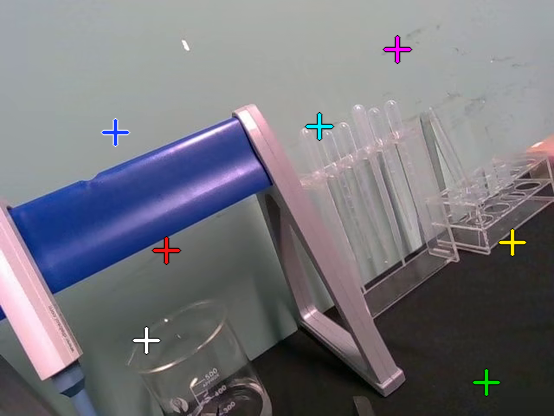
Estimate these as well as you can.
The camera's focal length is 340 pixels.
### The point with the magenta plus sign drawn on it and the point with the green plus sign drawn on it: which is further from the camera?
The point with the magenta plus sign drawn on it

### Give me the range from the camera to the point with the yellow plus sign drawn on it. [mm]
Roughly 475 mm

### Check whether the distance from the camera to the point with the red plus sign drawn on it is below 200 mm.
No

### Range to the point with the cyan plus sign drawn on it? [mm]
Roughly 516 mm

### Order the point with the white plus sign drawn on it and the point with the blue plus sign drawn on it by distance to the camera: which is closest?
The point with the white plus sign drawn on it

